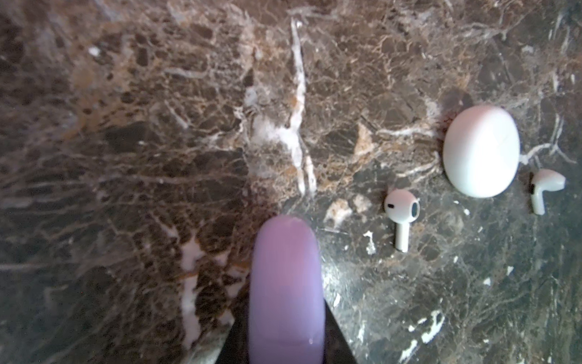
By my estimate, the lilac case @ column 285, row 281 is eight centimetres from the camera.
The point at column 351, row 205 and the lilac case @ column 285, row 281 are six centimetres apart.
Measured from the camera, the farther of the point at column 511, row 214 and the point at column 202, row 53 is the point at column 511, row 214.
Of the two, the point at column 552, row 184 and the point at column 117, row 355, the one nearest the camera is the point at column 117, row 355.
The difference in camera distance, the point at column 509, row 257 minus the point at column 411, row 110, is five centimetres.
The distance from the camera to the point at column 351, row 205 is twelve centimetres.
